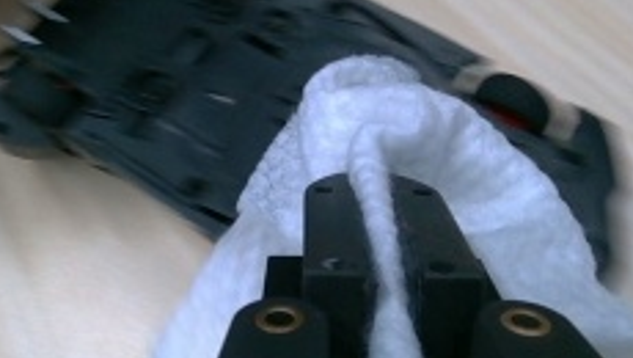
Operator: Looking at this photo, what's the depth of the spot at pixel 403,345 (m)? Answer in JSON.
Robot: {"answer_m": 0.076}
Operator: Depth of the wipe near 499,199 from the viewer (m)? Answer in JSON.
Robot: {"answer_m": 0.104}
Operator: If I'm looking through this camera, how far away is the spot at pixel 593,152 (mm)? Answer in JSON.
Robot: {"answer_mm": 110}
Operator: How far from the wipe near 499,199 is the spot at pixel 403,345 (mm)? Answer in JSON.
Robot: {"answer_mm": 38}
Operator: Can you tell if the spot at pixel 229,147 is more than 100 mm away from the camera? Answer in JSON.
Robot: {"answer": true}
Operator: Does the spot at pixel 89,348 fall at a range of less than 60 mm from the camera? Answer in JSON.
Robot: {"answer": false}
